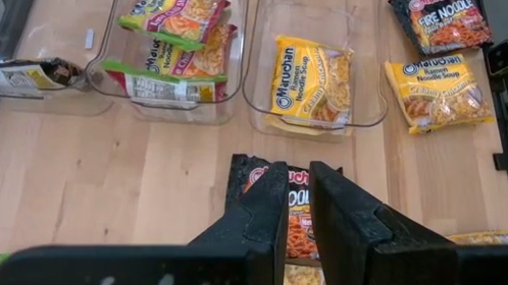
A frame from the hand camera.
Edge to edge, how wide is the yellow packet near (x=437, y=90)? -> 12.1 cm
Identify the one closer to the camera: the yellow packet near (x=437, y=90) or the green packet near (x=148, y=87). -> the green packet
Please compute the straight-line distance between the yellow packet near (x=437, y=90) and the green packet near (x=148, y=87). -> 38.7 cm
